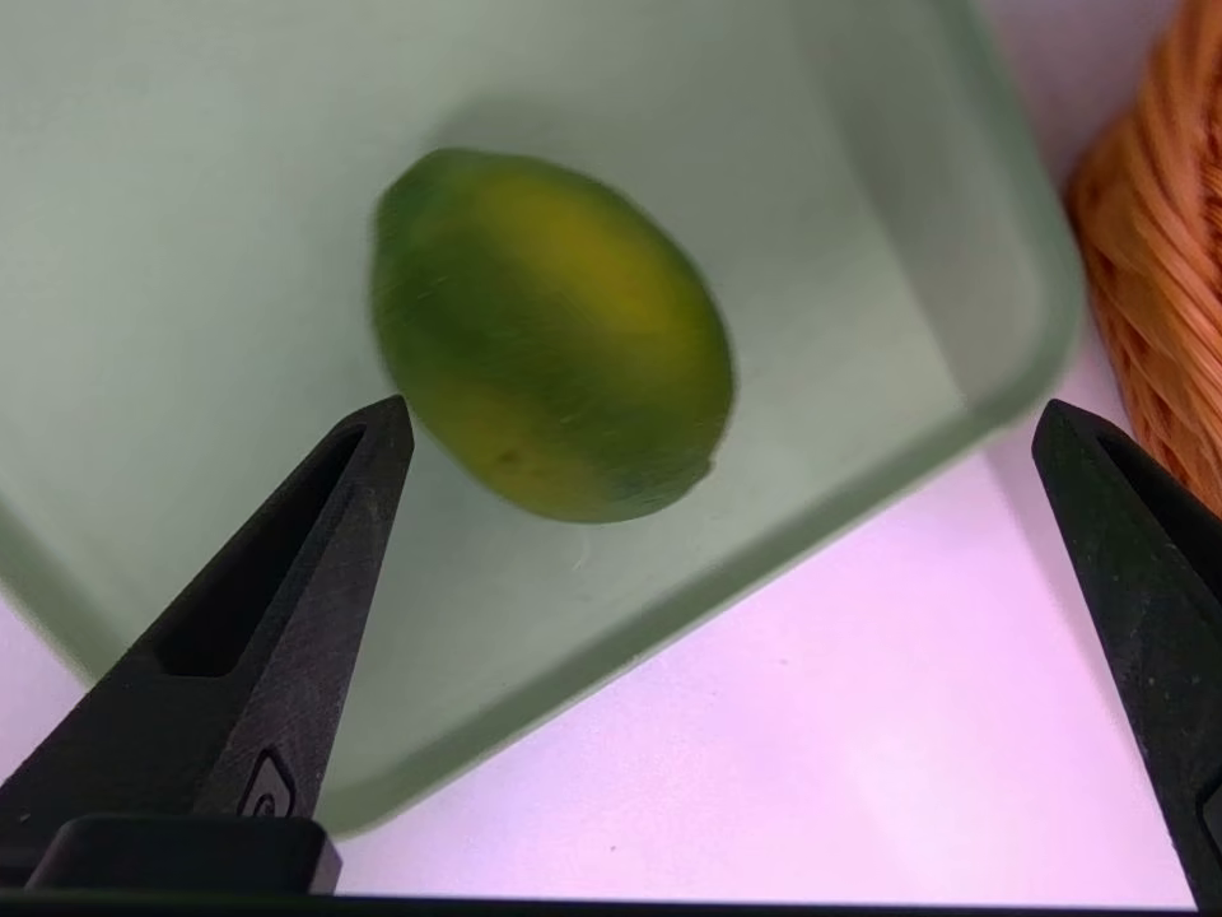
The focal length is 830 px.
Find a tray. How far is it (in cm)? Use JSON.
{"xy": [112, 163], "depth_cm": 18.2}
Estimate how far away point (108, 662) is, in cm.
20.3
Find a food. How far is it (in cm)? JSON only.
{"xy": [547, 322], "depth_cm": 14.6}
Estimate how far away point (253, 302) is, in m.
0.193
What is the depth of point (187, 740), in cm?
6.6
